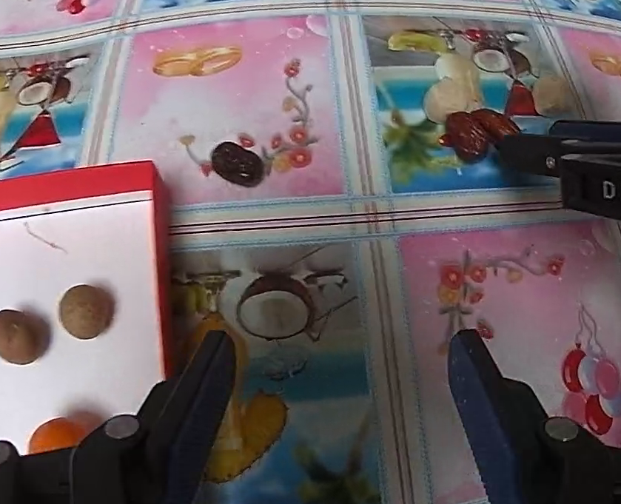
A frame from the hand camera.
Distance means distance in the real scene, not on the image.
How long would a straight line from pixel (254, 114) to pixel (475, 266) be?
138 mm
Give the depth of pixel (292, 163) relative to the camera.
225 mm
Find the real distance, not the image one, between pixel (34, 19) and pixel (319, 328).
303 mm
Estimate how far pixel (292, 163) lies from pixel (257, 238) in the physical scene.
44 mm
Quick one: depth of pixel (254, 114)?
235 mm
